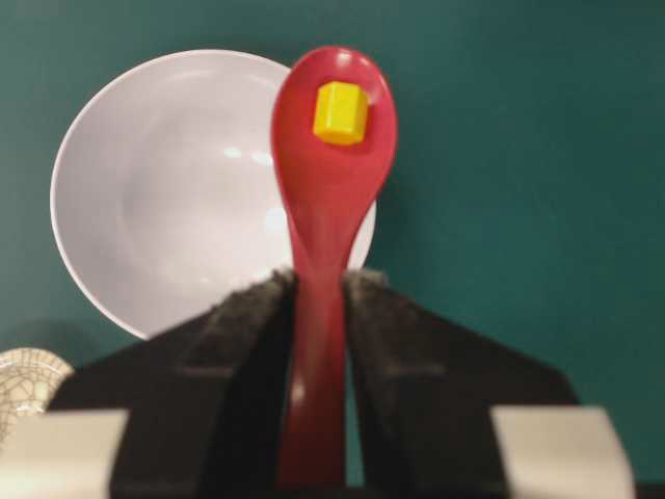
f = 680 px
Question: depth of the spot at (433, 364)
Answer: 90 millimeters

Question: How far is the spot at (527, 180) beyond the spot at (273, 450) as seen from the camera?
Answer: 298 millimeters

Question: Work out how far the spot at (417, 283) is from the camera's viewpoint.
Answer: 396 millimeters

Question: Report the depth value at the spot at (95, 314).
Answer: 361 millimeters

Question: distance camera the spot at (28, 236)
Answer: 363 millimeters

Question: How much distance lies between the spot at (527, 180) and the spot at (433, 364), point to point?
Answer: 357 millimeters

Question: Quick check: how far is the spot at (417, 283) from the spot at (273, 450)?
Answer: 278 millimeters

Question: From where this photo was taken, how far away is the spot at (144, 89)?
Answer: 337 millimeters

